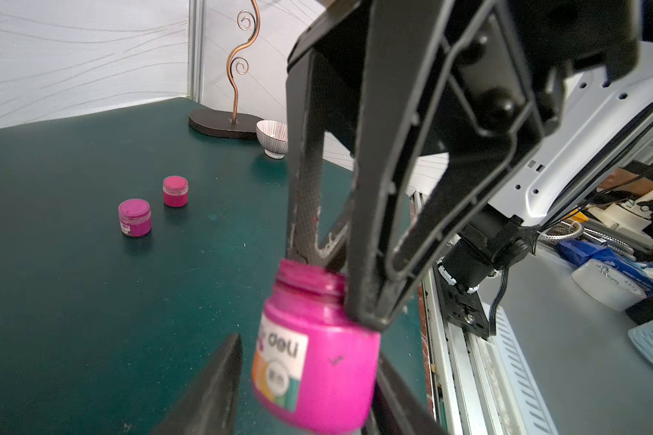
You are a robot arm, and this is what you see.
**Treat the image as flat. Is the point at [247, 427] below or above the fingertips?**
In the image, the point at [247, 427] is below the fingertips.

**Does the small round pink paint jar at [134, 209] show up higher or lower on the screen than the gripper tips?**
The small round pink paint jar at [134, 209] is higher in the image.

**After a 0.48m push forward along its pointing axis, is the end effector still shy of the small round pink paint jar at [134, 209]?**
no

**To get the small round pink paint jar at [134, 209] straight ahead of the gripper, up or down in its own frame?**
It's down.

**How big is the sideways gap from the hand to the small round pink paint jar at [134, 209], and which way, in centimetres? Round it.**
About 20cm to the left, I think.

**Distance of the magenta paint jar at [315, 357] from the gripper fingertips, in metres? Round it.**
0.04m away.

